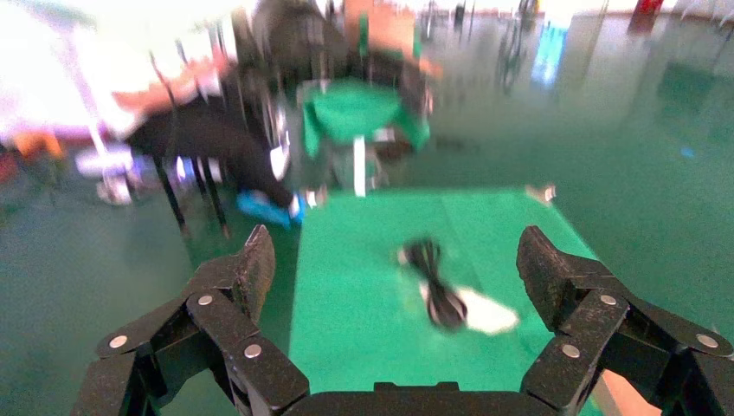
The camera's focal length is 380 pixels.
### depth from camera for the spot at (228, 309)
A: 21 cm B: 9 cm
B

### depth from camera for the spot at (686, 50)
A: 187 cm B: 551 cm C: 321 cm D: 109 cm
C

### depth from camera for the spot at (110, 282)
A: 337 cm B: 136 cm C: 531 cm D: 214 cm
B

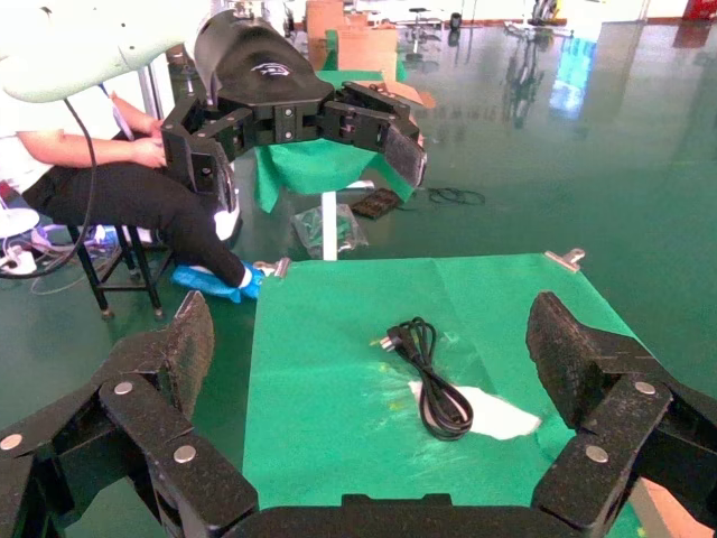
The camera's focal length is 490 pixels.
### depth from camera for the spot at (380, 262)
A: 57 cm B: 33 cm C: 19 cm D: 97 cm
D

### depth from camera for the spot at (397, 495)
A: 29 cm B: 15 cm C: 55 cm
C

### depth from camera for the spot at (290, 350)
A: 49 cm B: 32 cm C: 76 cm D: 117 cm
C

